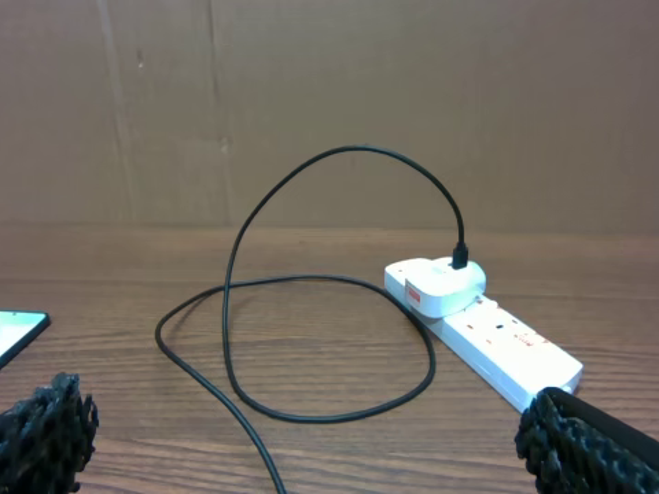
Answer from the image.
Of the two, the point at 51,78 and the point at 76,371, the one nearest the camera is the point at 76,371.
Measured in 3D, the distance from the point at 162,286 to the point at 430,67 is 41 centimetres.
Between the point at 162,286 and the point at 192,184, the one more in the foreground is the point at 162,286.
